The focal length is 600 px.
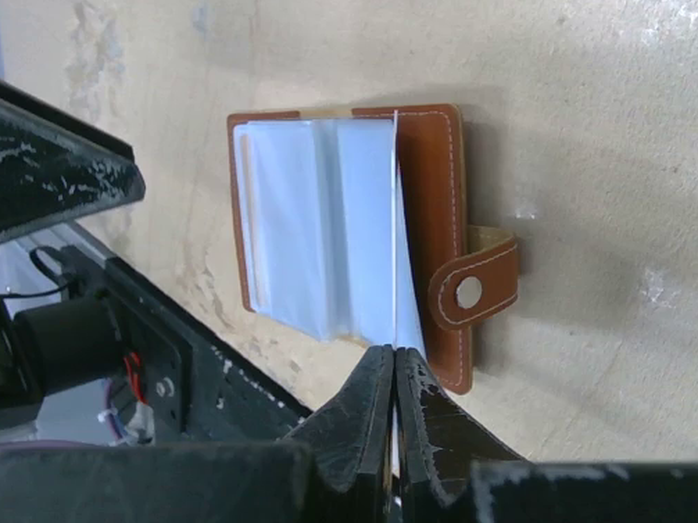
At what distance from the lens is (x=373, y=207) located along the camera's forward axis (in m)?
0.230

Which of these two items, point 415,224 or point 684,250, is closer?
point 684,250

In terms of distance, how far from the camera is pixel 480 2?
0.195 metres

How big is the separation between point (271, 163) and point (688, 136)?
0.177 metres

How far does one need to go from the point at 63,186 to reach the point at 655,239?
0.597 ft

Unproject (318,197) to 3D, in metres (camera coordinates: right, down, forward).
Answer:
(-0.012, -0.027, 0.257)

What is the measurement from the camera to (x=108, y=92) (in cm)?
41.9

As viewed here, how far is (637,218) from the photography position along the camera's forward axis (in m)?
0.170

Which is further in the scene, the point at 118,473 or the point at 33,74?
the point at 33,74

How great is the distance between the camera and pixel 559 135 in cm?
18.3

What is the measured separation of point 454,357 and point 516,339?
0.024 m

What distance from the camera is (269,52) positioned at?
11.12 inches

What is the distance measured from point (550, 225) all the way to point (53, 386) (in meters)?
0.360

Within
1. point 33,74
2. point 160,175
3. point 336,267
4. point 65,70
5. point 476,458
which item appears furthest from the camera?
point 33,74

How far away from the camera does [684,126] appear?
0.511 ft

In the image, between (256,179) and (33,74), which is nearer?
(256,179)

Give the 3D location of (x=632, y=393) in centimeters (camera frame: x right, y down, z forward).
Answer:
(9.0, 4.2, 18.3)

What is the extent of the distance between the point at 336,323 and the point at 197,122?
150mm

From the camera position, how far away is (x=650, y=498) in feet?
0.100

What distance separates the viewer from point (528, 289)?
20.4 centimetres

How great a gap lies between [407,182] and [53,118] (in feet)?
0.378

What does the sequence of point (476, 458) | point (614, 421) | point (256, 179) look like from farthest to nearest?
point (256, 179) → point (614, 421) → point (476, 458)

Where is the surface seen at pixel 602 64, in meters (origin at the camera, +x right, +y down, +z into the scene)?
(0.074, -0.057, 0.169)
